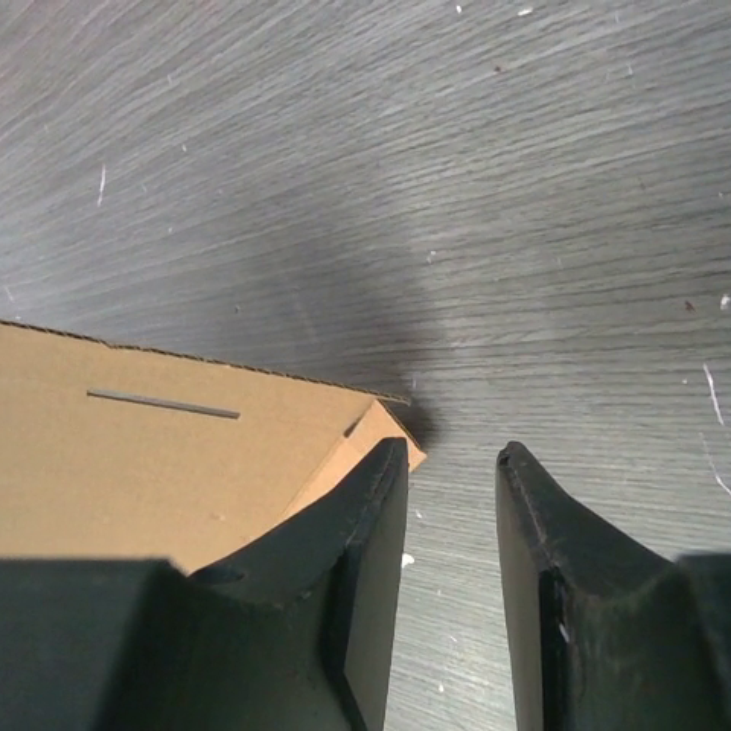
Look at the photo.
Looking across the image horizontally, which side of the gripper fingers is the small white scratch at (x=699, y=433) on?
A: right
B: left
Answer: A
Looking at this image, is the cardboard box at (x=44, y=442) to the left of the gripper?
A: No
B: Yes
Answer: B
